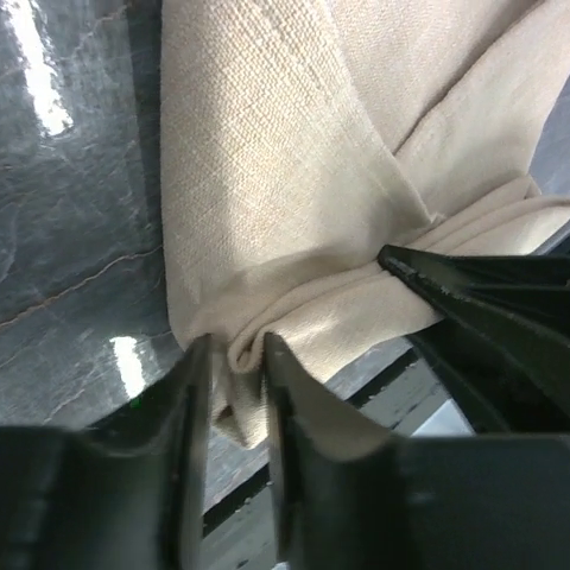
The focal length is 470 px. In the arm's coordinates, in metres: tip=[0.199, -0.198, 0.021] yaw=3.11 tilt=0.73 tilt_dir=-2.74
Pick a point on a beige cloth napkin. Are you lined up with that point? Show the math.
Beige cloth napkin: at (335, 130)
Spot straight below the gripper: (237, 345)
Error right in the image ≈ 0.041 m
Error up in the image ≈ 0.059 m
Image right, in the arm's axes = (cos(yaw), sin(yaw)) = (cos(3.11), sin(3.11)) = (-1.000, 0.032)
Image up, in the arm's axes = (-sin(yaw), cos(yaw)) = (-0.032, -1.000)
Move = error right × image right + error up × image up = 0.041 × (-1.000, 0.032) + 0.059 × (-0.032, -1.000) = (-0.043, -0.058) m
Goal = tip + move = (0.199, -0.198) + (-0.043, -0.058) = (0.156, -0.256) m
Length of the move = √((-0.043)² + (-0.058)²) = 0.072 m
Lined up (within 0.02 m)? 0.072 ≥ 0.02, so no
